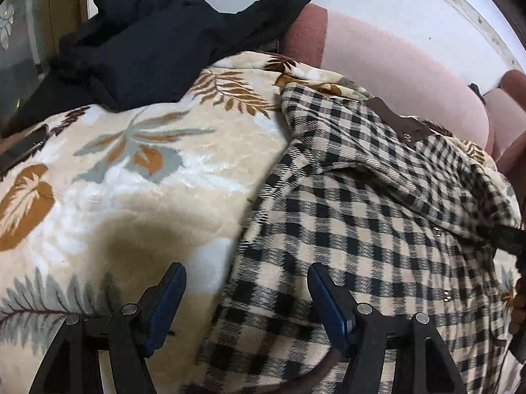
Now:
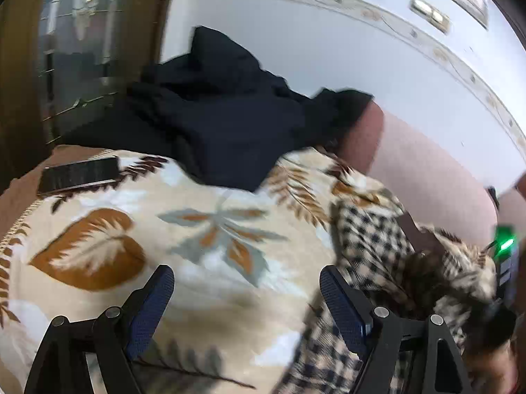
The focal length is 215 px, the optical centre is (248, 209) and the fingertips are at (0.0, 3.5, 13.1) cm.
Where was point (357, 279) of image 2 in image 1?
[314, 156]
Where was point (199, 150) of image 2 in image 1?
[110, 80]
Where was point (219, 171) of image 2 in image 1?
[132, 92]
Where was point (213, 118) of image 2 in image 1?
[120, 48]
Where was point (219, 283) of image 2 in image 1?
[117, 192]
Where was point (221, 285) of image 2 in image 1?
[118, 194]
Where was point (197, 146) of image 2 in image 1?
[108, 77]
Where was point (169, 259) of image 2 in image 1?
[75, 186]
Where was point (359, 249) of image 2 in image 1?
[311, 122]
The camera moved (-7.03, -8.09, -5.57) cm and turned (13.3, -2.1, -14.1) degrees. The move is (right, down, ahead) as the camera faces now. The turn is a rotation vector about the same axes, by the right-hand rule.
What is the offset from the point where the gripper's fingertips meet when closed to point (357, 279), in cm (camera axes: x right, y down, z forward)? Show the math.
Same point in image 1: (314, 156)
Lens distortion: too large to triangulate
Depth by eye ≈ 25.3 cm
Right of the camera ≈ 14.8 cm
Down from the camera ≈ 9.4 cm
From the fingertips = (right, down, depth) - fingertips = (14.8, 9.4, 25.3) - (0.0, 3.5, 13.1) = (14.8, 5.9, 12.2) cm
Would the fingertips close on that exact spot? no
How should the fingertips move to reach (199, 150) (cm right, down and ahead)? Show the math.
Same point in image 1: (110, 80)
Lens distortion: too large to triangulate
Depth by eye ≈ 32.0 cm
Right of the camera ≈ -7.5 cm
Down from the camera ≈ -9.2 cm
From the fingertips = (right, down, depth) - fingertips = (-7.5, -9.2, 32.0) - (0.0, 3.5, 13.1) = (-7.5, -12.7, 18.9) cm
Would the fingertips close on that exact spot? no
